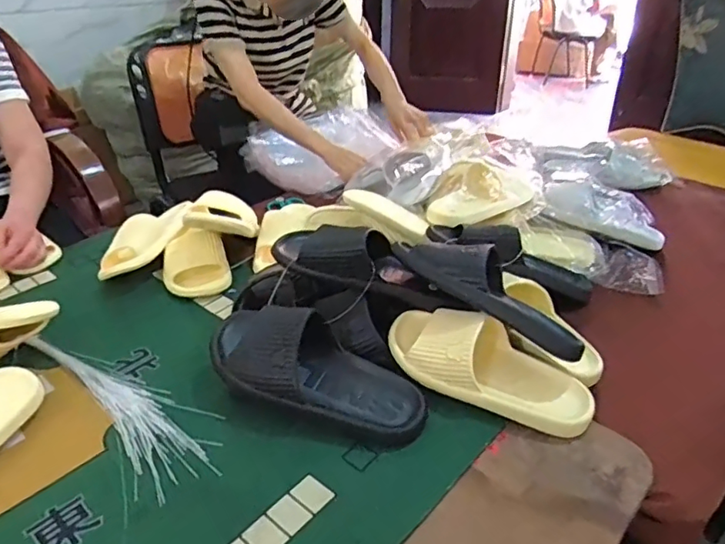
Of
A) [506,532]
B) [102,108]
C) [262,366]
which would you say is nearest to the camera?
[506,532]

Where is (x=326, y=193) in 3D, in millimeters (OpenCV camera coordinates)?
(-84, -184, 1286)

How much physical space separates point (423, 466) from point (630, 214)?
2.311 feet

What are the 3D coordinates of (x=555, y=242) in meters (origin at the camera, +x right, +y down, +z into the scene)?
(0.335, -0.050, 0.946)

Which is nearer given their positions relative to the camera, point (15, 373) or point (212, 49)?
point (15, 373)

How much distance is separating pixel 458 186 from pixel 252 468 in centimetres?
61.7

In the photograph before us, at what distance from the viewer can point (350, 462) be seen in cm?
57.9

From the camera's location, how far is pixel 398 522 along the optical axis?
0.524 m

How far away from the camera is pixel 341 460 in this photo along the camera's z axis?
22.88 inches

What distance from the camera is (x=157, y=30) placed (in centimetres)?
241.0

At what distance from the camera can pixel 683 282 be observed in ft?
3.189

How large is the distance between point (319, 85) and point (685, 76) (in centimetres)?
165.4

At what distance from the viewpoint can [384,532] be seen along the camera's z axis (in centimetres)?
51.5

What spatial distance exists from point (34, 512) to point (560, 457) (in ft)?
1.799

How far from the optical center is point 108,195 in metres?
1.292

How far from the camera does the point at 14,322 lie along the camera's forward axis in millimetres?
698

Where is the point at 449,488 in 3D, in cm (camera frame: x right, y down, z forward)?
(8.9, 22.2, 55.1)

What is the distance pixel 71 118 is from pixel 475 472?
1.336 m

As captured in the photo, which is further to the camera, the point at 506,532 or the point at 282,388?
the point at 282,388

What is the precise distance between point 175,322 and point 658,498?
66.9 centimetres

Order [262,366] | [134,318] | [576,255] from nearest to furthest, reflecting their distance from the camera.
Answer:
[262,366] → [134,318] → [576,255]

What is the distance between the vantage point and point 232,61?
1317mm

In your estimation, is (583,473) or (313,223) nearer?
(583,473)
